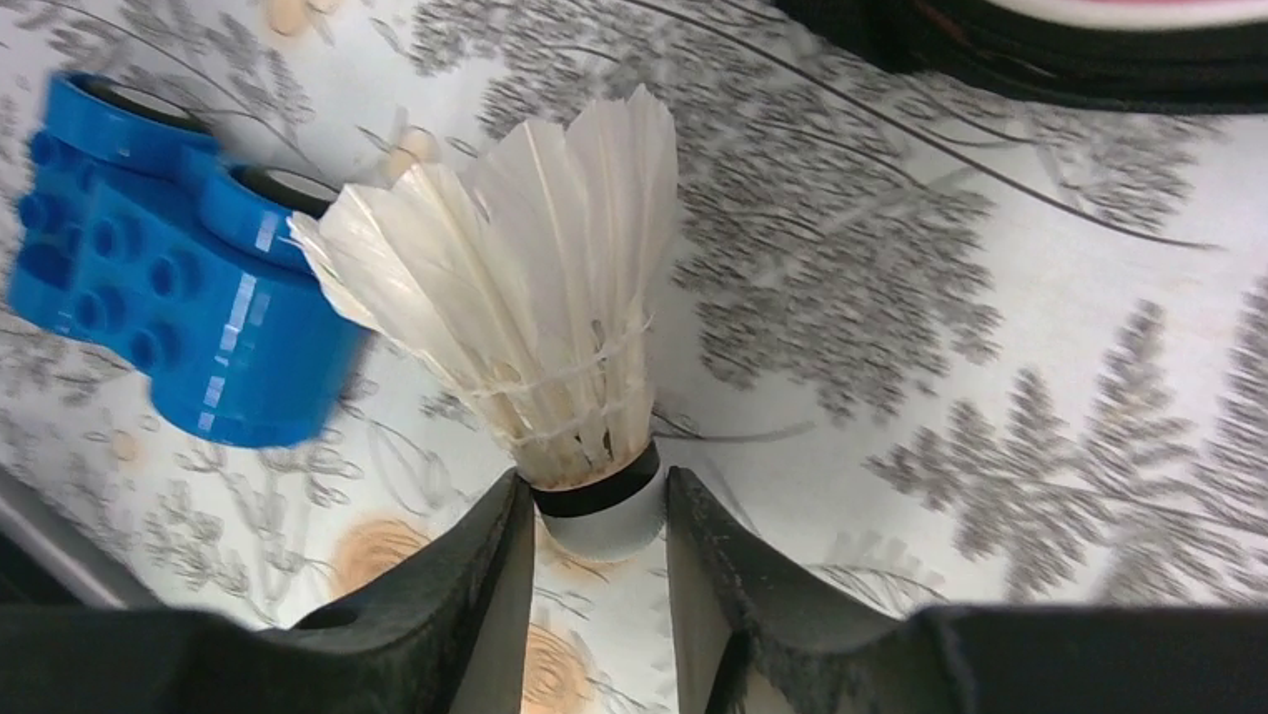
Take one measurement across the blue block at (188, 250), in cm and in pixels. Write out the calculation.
Real size ≈ 4.6 cm
Endpoints: (116, 353), (247, 168)
Size in the image = √((247 - 116)² + (353 - 168)²) = 227 px
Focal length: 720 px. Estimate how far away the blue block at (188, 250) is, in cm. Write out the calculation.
Depth = focal length × real size / size in the image = 720 × 4.6 / 227 = 14.6 cm
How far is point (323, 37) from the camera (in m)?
0.163
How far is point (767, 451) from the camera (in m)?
0.146
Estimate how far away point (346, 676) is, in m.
0.046
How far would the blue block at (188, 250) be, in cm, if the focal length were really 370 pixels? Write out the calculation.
Depth = focal length × real size / size in the image = 370 × 4.6 / 227 = 7.5 cm
